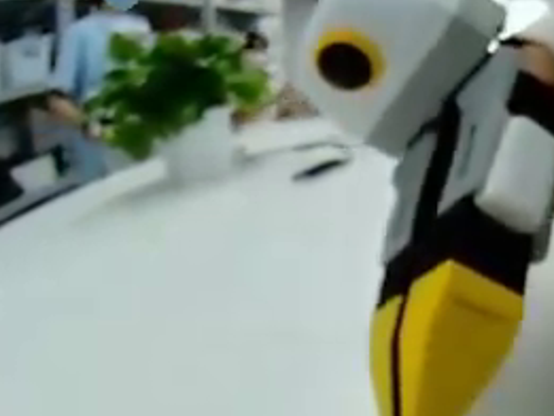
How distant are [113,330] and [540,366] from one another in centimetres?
28.2

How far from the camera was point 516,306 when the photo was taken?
104 mm

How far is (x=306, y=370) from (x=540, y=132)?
15.9 centimetres

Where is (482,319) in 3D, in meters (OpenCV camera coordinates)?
(0.051, 0.028, 0.102)

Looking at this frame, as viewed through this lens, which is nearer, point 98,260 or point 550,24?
point 550,24

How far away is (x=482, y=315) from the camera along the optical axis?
10.2 centimetres

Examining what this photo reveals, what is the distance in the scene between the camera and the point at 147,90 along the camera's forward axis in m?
0.769

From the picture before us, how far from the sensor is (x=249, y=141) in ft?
4.475

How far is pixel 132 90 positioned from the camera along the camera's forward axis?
30.40 inches

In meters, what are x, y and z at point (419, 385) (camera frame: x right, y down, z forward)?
(0.034, 0.043, 0.101)

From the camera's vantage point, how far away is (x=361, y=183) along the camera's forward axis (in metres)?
0.583

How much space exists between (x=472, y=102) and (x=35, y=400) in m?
0.287

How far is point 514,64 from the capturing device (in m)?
0.133

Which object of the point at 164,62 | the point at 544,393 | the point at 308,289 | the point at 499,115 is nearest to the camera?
the point at 499,115

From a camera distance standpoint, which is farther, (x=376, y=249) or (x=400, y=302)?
(x=376, y=249)

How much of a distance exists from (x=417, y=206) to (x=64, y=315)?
0.326m

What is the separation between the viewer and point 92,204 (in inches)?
35.93

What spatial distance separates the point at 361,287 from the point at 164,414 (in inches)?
6.09

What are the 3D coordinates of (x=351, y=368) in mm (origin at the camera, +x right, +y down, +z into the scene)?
(35, 78, 210)

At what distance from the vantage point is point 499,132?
119mm

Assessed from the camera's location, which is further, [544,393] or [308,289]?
[308,289]

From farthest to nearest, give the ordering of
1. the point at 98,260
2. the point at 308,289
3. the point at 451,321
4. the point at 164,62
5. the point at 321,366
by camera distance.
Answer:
the point at 164,62 → the point at 98,260 → the point at 308,289 → the point at 321,366 → the point at 451,321

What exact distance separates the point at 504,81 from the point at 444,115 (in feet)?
0.118
